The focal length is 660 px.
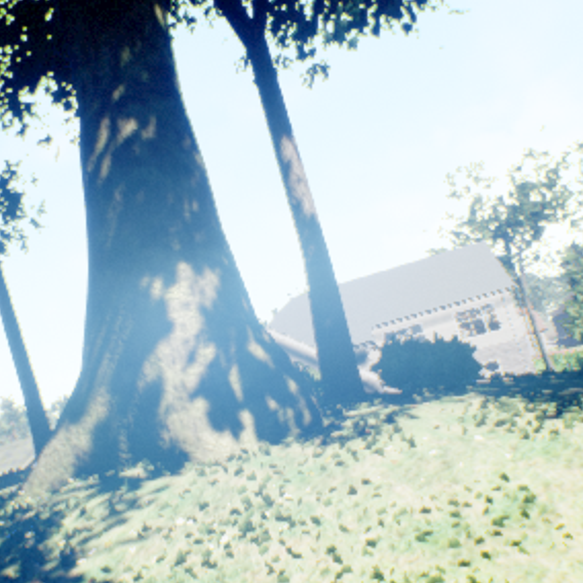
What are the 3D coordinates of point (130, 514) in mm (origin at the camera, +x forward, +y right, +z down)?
(7516, -1905, 2596)

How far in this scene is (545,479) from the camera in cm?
635

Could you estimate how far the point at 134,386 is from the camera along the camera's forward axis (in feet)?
30.1

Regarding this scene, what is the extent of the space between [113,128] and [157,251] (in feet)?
6.51

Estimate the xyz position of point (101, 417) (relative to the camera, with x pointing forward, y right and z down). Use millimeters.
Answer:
(9471, -2830, 1861)

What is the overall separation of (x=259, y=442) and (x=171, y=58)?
6104 millimetres

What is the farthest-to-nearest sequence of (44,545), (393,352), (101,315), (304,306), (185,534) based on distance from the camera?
(304,306)
(393,352)
(101,315)
(44,545)
(185,534)

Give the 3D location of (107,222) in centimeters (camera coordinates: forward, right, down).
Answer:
(943, -272, -100)

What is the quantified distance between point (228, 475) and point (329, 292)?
6958 mm

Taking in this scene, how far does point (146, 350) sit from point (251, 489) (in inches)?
106

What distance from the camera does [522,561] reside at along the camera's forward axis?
5086mm

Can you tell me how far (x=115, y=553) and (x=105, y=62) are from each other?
699 centimetres

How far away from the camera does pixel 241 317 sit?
9.84 meters

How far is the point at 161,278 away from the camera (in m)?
9.17

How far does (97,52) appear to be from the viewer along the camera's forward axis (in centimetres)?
982

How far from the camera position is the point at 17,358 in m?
22.2

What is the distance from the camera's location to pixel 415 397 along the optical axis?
442 inches

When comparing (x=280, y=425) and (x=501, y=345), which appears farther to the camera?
(x=501, y=345)

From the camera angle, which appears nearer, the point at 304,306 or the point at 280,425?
the point at 280,425

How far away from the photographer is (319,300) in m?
14.4

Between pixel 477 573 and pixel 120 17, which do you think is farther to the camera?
pixel 120 17

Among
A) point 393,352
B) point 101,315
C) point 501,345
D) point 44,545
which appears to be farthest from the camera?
point 501,345

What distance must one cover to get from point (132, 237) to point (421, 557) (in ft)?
19.3
